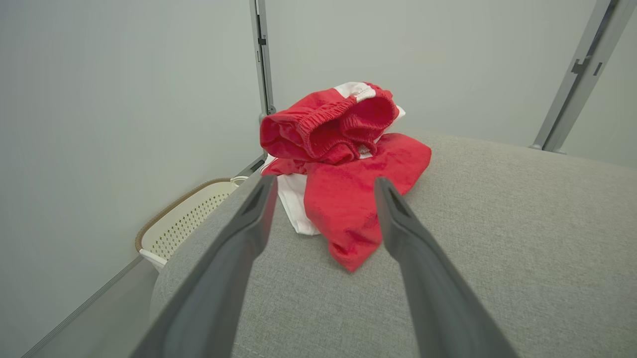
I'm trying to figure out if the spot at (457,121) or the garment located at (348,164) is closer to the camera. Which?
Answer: The garment located at (348,164) is closest.
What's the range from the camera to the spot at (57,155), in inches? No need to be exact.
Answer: I'd estimate 15 inches.
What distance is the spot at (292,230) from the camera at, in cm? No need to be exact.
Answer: Maybe 28 centimeters.
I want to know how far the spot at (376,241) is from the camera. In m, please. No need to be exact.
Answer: Somewhere near 0.25 meters.
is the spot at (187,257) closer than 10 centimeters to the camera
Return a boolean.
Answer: False
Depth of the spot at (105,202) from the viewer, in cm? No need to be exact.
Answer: 48 centimeters.
